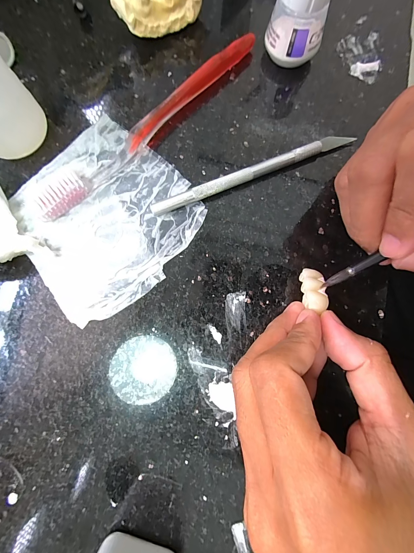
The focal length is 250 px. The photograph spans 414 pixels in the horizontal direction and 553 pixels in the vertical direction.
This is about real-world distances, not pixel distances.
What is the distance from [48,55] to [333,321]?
0.268 metres

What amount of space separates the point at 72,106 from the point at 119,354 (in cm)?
17.6

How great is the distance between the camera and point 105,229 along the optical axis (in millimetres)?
158

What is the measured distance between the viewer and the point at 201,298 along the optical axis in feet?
0.487

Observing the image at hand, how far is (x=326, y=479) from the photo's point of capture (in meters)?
0.070

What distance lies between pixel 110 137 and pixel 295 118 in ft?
0.421

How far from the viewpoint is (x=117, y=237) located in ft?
0.515

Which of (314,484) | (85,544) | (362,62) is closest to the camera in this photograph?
(314,484)

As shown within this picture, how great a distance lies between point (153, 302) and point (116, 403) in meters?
0.059

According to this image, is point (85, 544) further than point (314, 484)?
Yes

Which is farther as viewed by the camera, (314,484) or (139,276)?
(139,276)

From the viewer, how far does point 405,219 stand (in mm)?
95

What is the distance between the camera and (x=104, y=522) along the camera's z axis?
0.127m

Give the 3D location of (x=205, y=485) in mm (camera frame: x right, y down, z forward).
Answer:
(-1, 111, 130)

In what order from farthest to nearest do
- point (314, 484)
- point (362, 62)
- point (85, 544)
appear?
point (362, 62)
point (85, 544)
point (314, 484)

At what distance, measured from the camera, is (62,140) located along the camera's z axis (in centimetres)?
17.1

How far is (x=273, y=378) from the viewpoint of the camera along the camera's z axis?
0.088 metres

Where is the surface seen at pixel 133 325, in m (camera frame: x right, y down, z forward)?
(-0.044, 0.029, 0.146)

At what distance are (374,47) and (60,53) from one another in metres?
0.232

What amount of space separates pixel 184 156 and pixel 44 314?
0.135 meters

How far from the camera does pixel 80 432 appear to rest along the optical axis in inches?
5.35

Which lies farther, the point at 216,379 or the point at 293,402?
the point at 216,379

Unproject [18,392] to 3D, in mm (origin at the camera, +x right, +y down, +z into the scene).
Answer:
(-108, 66, 140)
